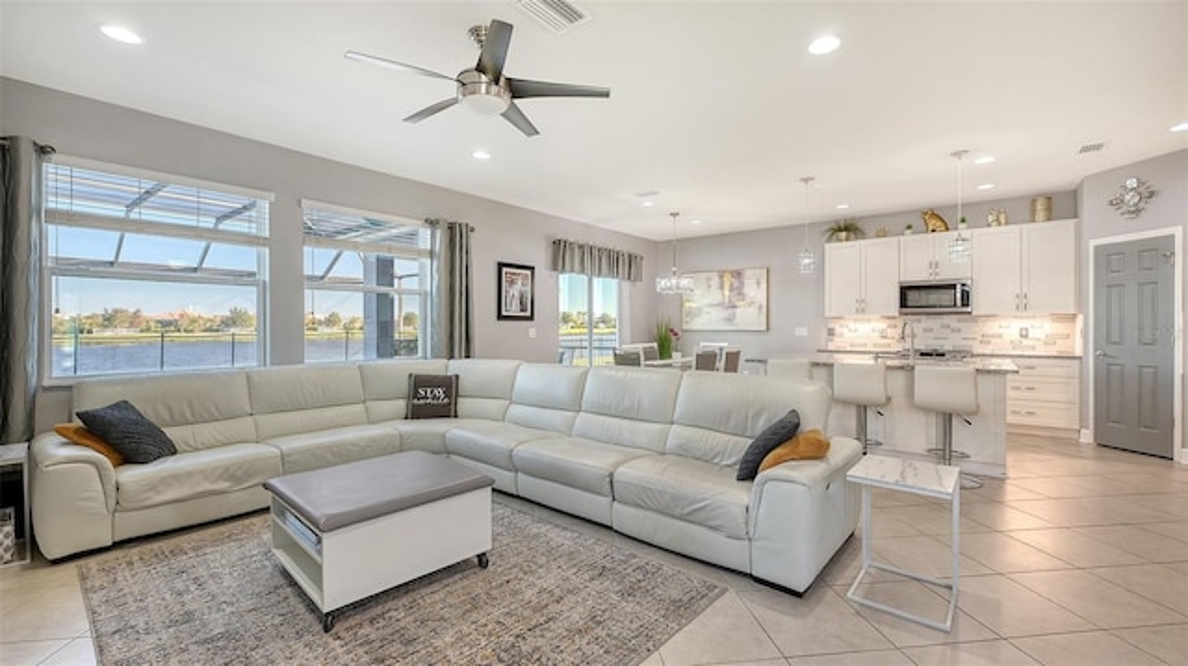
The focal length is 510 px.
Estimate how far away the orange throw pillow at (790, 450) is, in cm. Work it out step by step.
Edge pixels: (761, 463), (830, 448)
Physical size ≈ 36.5 cm
Size in the image = √((830 - 761)² + (463 - 448)²) = 71 px
Depth = focal length × physical size / size in the image = 510 × 36.5 / 71 = 262.2 cm
